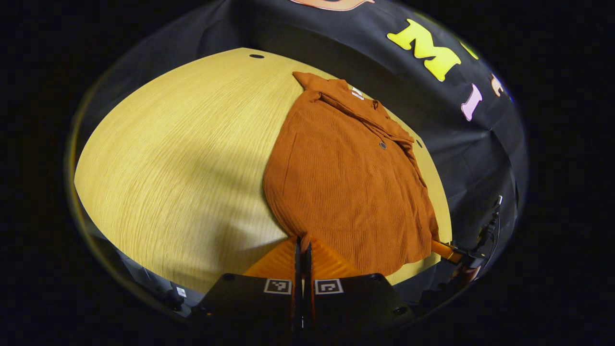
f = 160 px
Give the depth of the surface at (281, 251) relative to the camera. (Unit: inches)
Looks like 4.5in.
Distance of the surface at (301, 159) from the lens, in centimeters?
Depth: 20.2cm.
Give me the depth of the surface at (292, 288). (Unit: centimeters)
That's 6.1cm.
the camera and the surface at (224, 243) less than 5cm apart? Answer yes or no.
No.
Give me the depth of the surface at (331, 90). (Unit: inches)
13.4in, roughly.
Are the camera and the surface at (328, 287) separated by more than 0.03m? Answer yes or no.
Yes.
